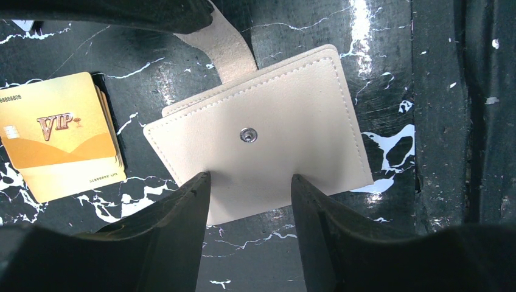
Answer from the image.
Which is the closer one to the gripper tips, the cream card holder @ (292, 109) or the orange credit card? the cream card holder
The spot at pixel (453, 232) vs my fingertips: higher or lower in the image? lower
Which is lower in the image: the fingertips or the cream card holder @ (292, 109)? the fingertips
